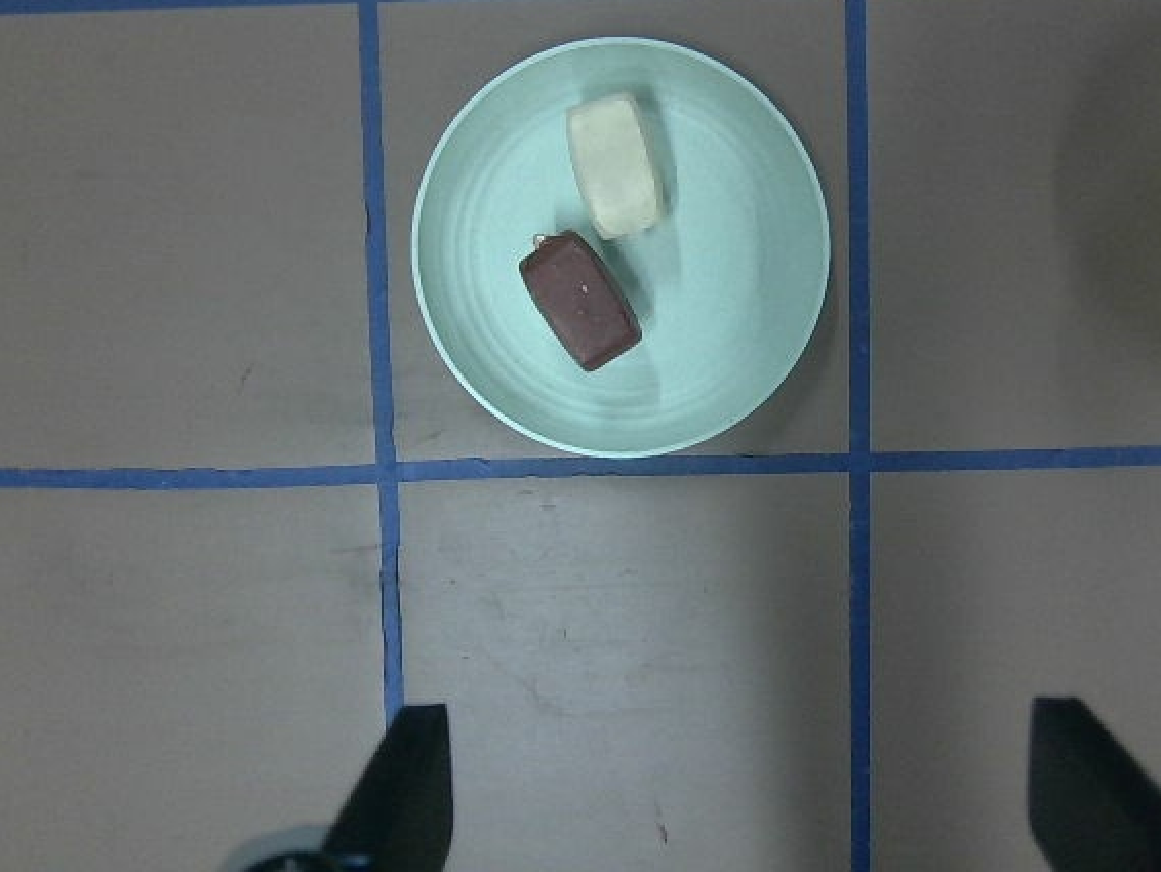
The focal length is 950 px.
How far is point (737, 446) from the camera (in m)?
0.481
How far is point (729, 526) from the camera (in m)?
0.483
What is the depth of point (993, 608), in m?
0.484
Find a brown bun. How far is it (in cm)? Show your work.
Position in the image: (579, 298)
Opposite edges: (540, 240), (617, 356)
Span in the image = sqrt((617 - 540)^2 + (356 - 240)^2) = 139 px
True span ≈ 6.4 cm
Depth = focal length * true span / span in the image = 950 * 6.4 / 139 = 43.7 cm
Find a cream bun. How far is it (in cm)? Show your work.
Position in the image: (616, 167)
Opposite edges: (599, 99), (631, 235)
Span in the image = sqrt((631 - 599)^2 + (235 - 99)^2) = 140 px
True span ≈ 6.2 cm
Depth = focal length * true span / span in the image = 950 * 6.2 / 140 = 42.1 cm
